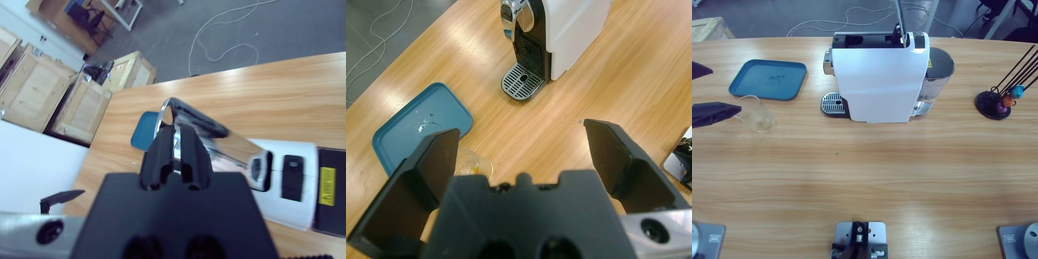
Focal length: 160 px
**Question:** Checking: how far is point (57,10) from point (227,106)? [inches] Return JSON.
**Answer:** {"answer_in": 158.5}

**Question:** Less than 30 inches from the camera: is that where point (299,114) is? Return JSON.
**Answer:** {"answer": true}

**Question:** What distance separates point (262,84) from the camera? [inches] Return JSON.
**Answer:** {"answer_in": 18.3}

